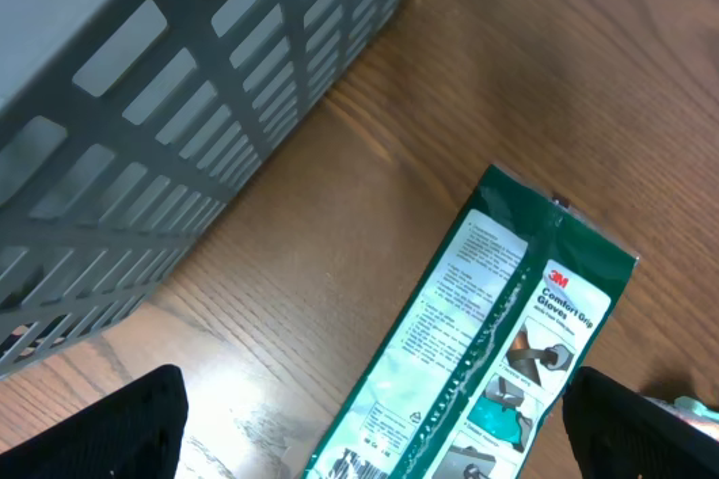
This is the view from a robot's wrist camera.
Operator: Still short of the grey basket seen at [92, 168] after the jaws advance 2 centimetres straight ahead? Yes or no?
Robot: Yes.
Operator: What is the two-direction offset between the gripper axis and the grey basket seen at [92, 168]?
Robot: Left by 7.9 centimetres, up by 3.4 centimetres.
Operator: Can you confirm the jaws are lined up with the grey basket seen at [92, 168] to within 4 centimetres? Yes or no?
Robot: No.
